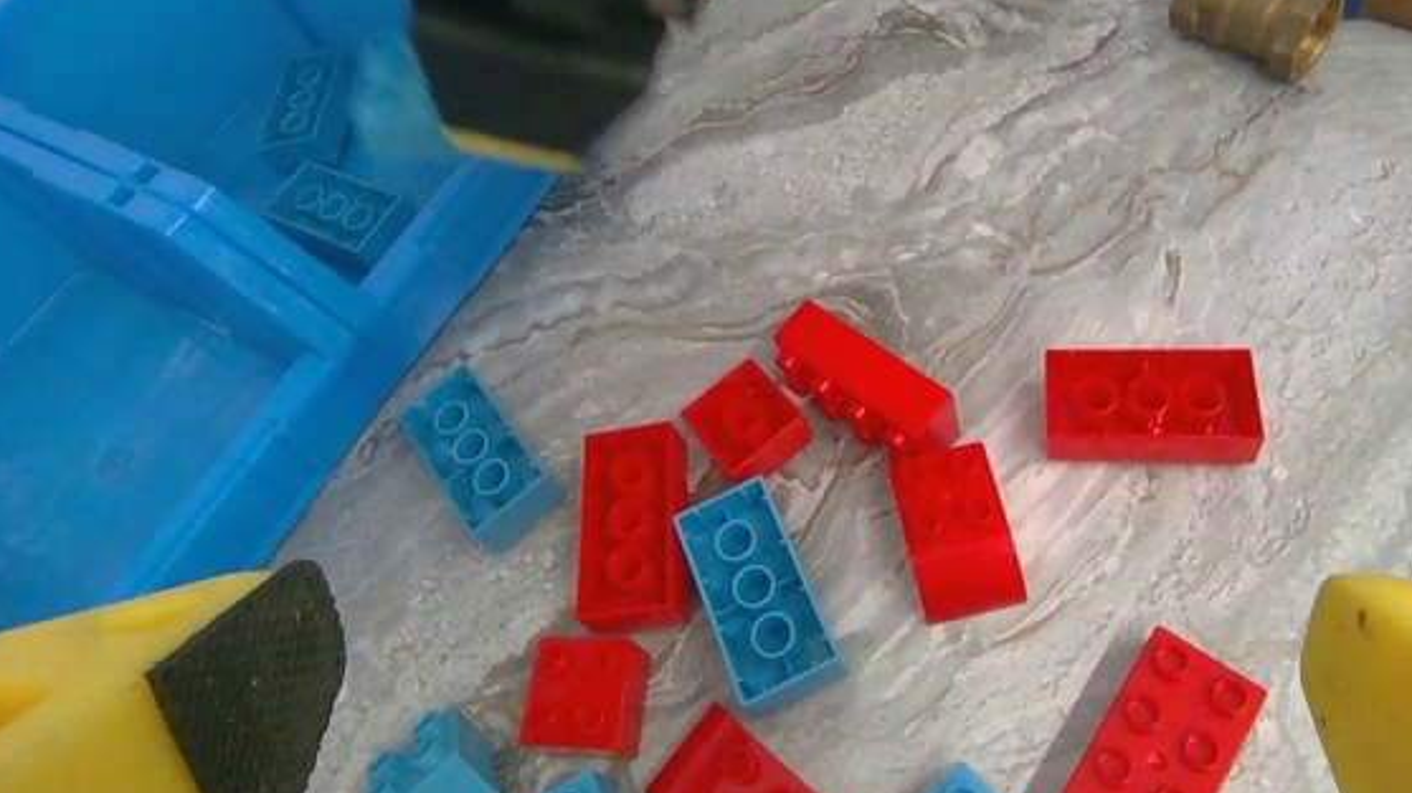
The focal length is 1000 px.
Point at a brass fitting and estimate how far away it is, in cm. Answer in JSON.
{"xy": [1235, 3], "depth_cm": 39.0}
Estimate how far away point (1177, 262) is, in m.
0.36
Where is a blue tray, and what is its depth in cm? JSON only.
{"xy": [178, 371], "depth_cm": 42.7}
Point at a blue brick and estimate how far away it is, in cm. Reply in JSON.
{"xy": [779, 649], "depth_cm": 29.4}
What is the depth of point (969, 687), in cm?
29.4
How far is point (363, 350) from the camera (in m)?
0.35
